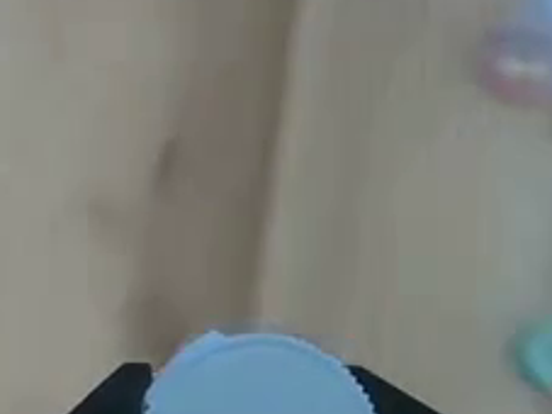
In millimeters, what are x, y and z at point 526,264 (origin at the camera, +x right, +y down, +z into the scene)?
(82, 20, 274)

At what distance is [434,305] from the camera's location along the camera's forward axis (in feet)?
0.86

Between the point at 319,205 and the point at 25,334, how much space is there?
0.372 ft

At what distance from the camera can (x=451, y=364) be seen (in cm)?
25.7

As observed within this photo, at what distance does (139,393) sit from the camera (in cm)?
9.1

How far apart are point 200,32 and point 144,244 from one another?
91 millimetres

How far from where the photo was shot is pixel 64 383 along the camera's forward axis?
270mm

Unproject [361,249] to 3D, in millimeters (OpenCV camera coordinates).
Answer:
(27, 14, 262)

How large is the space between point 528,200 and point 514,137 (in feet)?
0.08

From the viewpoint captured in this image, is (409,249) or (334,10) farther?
(334,10)

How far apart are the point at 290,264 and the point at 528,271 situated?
0.08 m

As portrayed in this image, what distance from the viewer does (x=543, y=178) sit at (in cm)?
28.5

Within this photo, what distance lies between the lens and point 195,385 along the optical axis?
8.2 centimetres

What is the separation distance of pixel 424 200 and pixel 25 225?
0.466 ft

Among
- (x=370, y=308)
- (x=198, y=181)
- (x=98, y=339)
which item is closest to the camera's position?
(x=370, y=308)

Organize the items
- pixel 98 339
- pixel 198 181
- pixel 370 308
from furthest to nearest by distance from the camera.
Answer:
pixel 198 181, pixel 98 339, pixel 370 308

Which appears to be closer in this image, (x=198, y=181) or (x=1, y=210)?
(x=1, y=210)

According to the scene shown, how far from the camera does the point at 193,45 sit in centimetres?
32.0

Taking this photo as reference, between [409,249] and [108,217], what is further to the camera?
[108,217]

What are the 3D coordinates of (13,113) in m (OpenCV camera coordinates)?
(-0.101, -0.036, 0.295)

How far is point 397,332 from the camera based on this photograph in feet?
0.84

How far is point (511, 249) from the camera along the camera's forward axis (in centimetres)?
27.5

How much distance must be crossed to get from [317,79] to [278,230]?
2.20 inches
